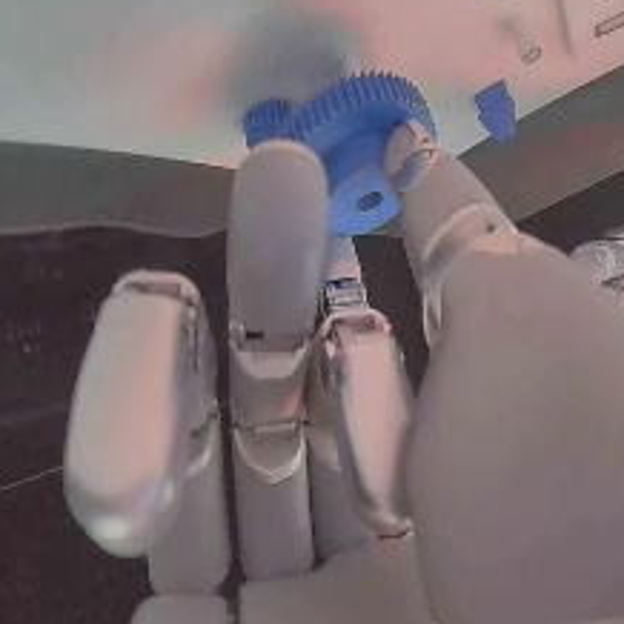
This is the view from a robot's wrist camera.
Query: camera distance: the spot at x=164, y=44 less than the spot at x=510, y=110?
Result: Yes
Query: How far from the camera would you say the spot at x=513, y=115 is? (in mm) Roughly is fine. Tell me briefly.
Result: The spot at x=513, y=115 appears at a camera distance of 180mm.
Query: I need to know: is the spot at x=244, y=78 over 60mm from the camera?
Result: Yes
